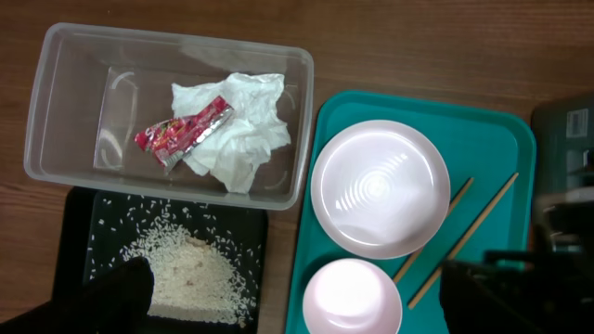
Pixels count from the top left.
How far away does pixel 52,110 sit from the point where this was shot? The camera is 36.3 centimetres from pixel 52,110.
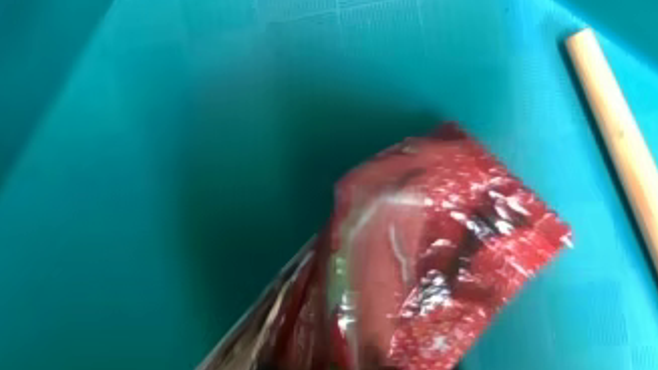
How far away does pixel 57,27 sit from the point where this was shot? The camera is 10.6 centimetres from pixel 57,27.
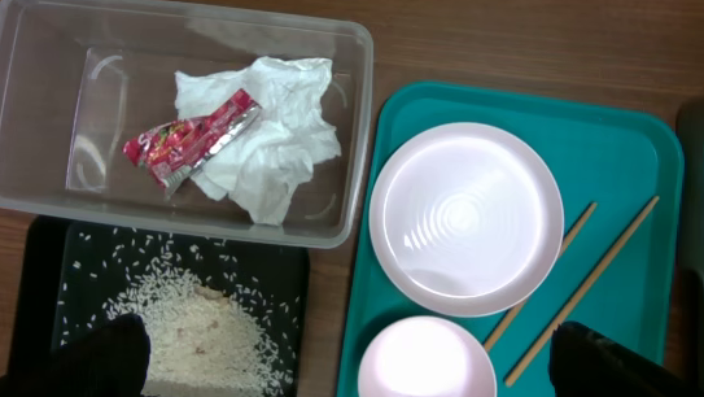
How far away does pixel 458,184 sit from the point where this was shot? The camera is 42.4 centimetres from pixel 458,184.
